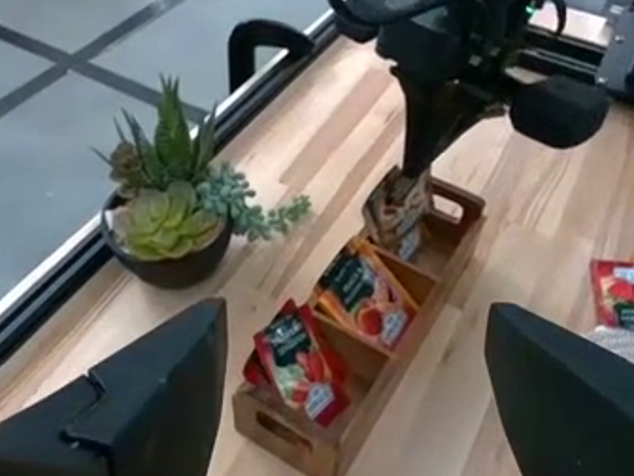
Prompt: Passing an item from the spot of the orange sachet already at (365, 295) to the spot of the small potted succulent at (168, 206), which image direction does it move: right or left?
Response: left

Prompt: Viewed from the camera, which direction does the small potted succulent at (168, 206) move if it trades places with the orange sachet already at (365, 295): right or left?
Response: right

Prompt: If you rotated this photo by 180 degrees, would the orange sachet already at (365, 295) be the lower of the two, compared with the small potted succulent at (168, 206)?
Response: no

